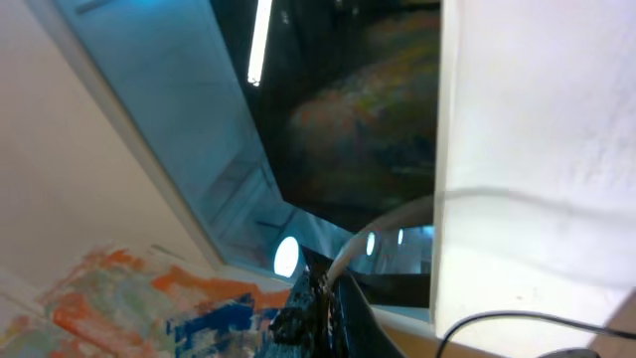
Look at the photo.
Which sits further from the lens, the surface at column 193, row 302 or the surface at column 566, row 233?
the surface at column 193, row 302
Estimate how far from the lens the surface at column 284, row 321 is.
0.068 metres
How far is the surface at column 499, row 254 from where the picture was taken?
0.709 metres
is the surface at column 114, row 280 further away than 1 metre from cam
yes
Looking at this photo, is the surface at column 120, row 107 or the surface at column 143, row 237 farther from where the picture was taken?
the surface at column 143, row 237
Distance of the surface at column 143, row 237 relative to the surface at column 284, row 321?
1.762 metres
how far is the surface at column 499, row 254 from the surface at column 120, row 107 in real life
1.126 metres
